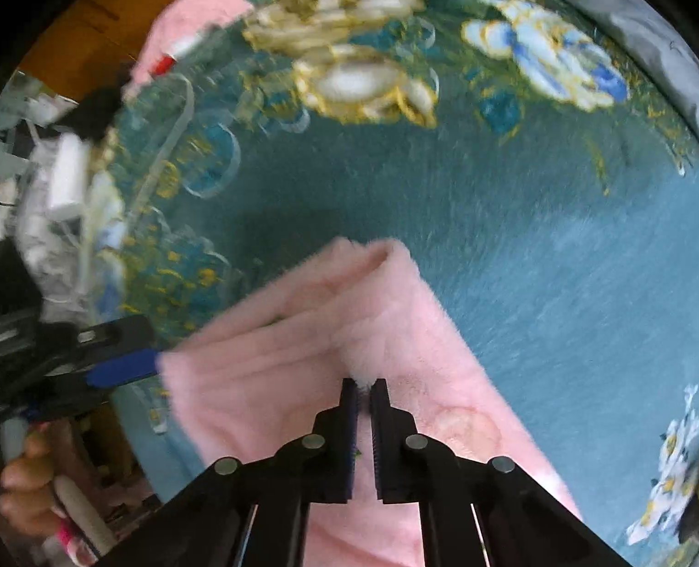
is the spot at pixel (181, 234) further away than 100 millimetres from cam

yes

Tell me how far it is between the spot at pixel (224, 384) and the spot at pixel (360, 138). A rough figure will do. Don't use digits.

one hundred seventy-nine millimetres

Guess how far the spot at pixel (229, 213) is from the lens. A rough figure will do. Don't use digits.

one hundred ninety millimetres

What's the distance between the spot at pixel (282, 322) and the spot at pixel (451, 230)? A rough figure will do. Don't use digits.

one hundred ten millimetres

Assess if the spot at pixel (503, 355) is at a larger distance from the camera than the spot at pixel (360, 138).

no

The spot at pixel (451, 230) is how far from the camera? A rough figure will do. Don't use digits.

one hundred fifty-nine millimetres

What's the distance from my viewpoint to the spot at pixel (224, 384)? A rough figure will do. Don't use digits.

one hundred forty millimetres

what's the real distance the spot at pixel (181, 234) to the spot at pixel (503, 355)
A rough figure will do. Don't use digits.

two hundred forty-nine millimetres

